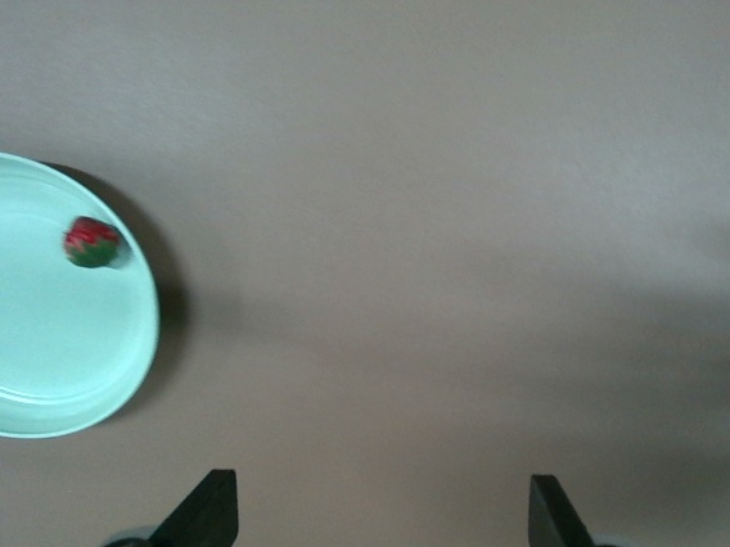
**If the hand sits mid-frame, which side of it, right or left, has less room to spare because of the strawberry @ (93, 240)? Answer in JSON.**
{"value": "left"}

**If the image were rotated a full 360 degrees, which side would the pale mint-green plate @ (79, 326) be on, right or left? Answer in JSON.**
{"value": "left"}

